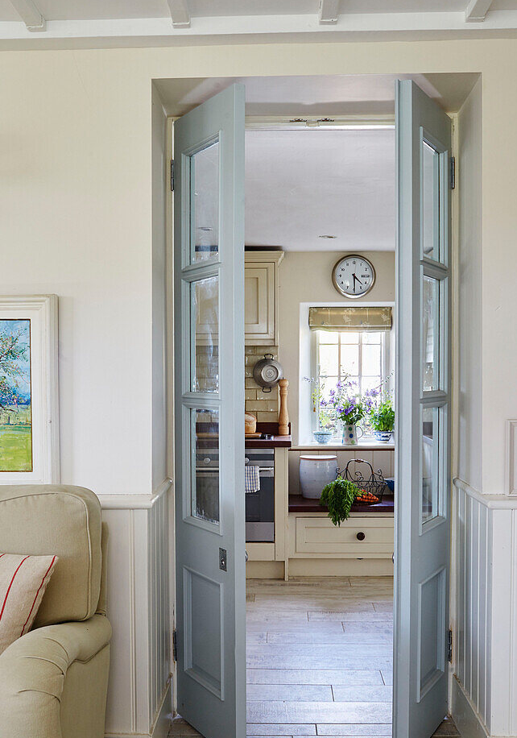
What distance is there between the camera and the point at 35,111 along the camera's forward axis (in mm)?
2285

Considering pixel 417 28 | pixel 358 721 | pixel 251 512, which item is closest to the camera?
pixel 417 28

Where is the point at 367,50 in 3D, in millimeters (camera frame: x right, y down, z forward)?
(376, -1098, 2293)

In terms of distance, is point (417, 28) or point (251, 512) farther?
point (251, 512)

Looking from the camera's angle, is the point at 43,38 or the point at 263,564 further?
the point at 263,564

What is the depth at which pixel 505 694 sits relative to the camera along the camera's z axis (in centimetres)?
218

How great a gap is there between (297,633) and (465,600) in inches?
53.7

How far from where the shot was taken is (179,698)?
2.52 metres

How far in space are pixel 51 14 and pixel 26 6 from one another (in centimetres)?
12

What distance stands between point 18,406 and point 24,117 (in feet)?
3.33

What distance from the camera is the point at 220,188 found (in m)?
2.32

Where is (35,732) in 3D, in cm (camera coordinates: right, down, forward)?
(-48, 79, 137)

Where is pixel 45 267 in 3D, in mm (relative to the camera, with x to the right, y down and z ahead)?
(-750, -358, 2275)

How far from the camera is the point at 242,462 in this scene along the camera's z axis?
7.47ft

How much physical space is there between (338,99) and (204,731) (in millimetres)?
2433

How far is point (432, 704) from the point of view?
2428 millimetres

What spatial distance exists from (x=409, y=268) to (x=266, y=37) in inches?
36.2

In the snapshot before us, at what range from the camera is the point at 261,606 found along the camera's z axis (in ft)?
13.1

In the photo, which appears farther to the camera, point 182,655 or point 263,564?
point 263,564

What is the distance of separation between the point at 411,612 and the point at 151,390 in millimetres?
1195

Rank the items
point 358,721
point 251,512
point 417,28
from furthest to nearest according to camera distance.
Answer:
point 251,512 > point 358,721 > point 417,28

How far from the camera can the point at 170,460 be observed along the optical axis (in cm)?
256

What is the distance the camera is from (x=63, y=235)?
2.28 meters
